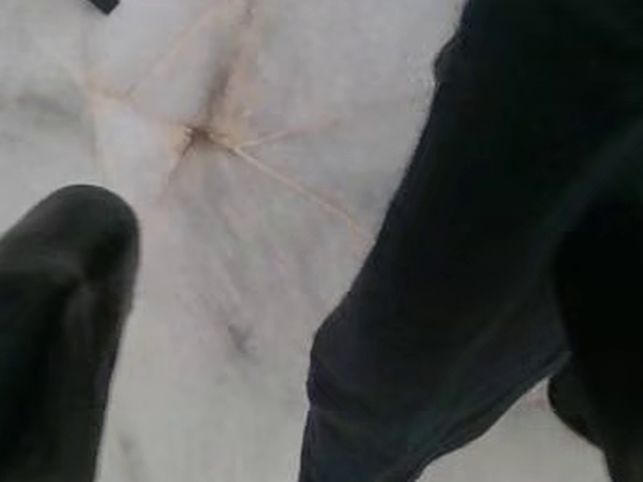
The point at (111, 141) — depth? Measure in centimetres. 77.8 cm.
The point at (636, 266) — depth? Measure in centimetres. 7.9 cm.
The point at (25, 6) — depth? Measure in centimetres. 82.5 cm.
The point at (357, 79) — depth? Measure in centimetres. 72.8 cm.
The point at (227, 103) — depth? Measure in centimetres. 75.4 cm.
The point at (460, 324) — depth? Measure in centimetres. 9.2 cm.
